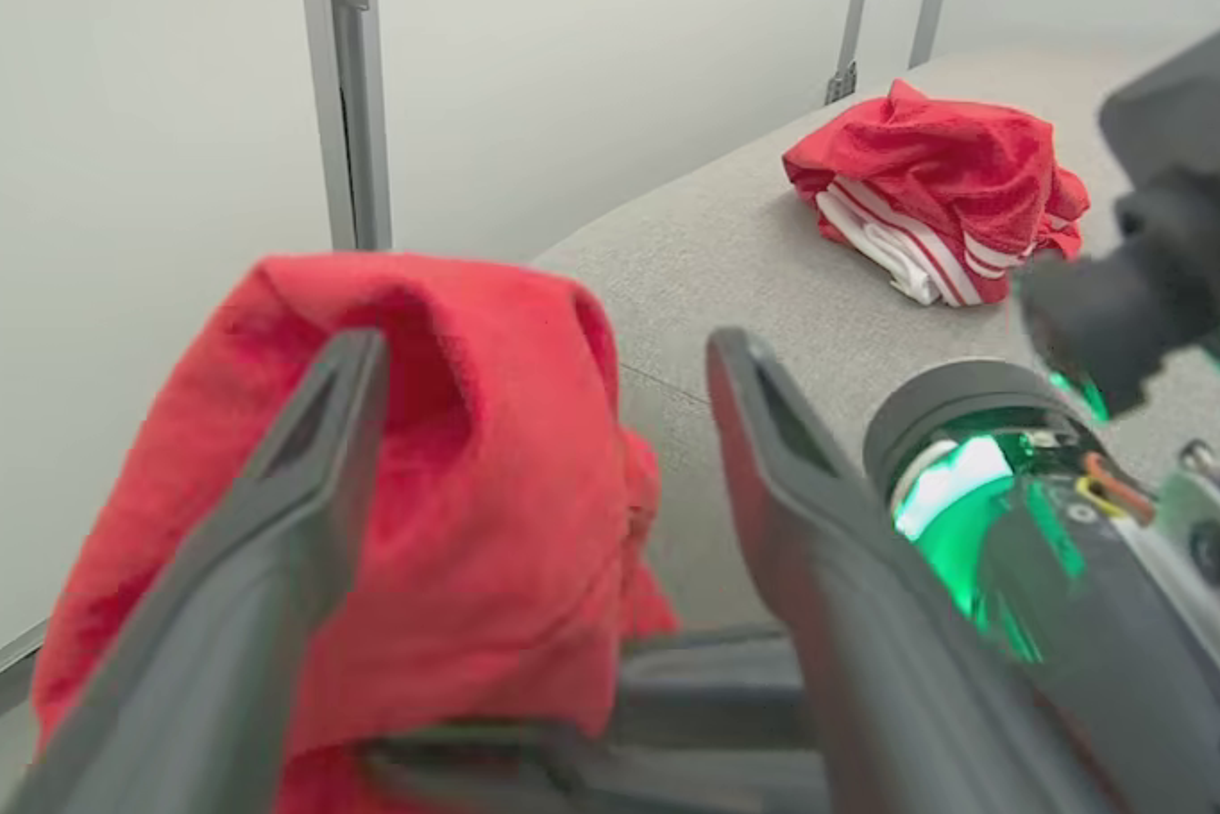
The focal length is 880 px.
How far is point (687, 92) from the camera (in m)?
1.194
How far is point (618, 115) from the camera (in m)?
1.079
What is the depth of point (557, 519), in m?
0.105
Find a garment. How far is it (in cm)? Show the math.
Position in the image: (929, 179)
Opposite edges: (851, 246), (1050, 130)
Size in pixels = √((1050 − 851)² + (246 − 130)²) = 230 px
Actual size ≈ 13.3 cm
Distance from the camera = focal length × actual size ÷ size in pixels = 880 × 13.3 ÷ 230 = 50.9 cm
